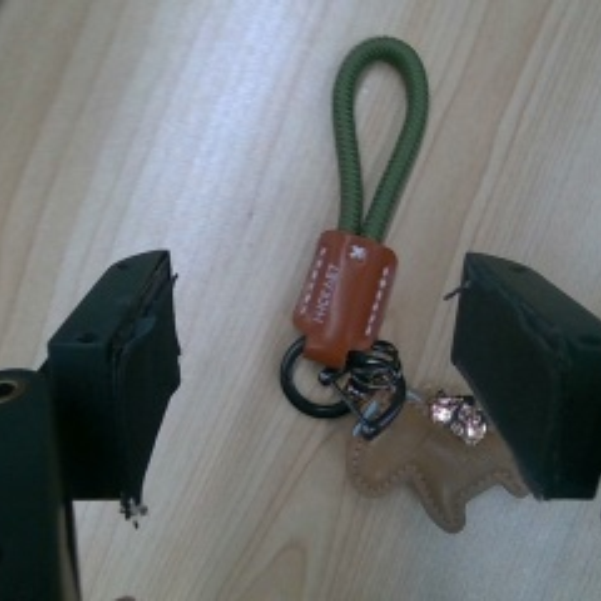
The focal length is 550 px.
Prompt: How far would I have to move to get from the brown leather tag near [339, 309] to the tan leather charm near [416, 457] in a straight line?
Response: Estimated: 0.050 meters.

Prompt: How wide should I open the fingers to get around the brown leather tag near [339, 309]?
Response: I'd say 0.025 meters.

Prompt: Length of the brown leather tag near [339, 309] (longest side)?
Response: It's 0.039 meters long.

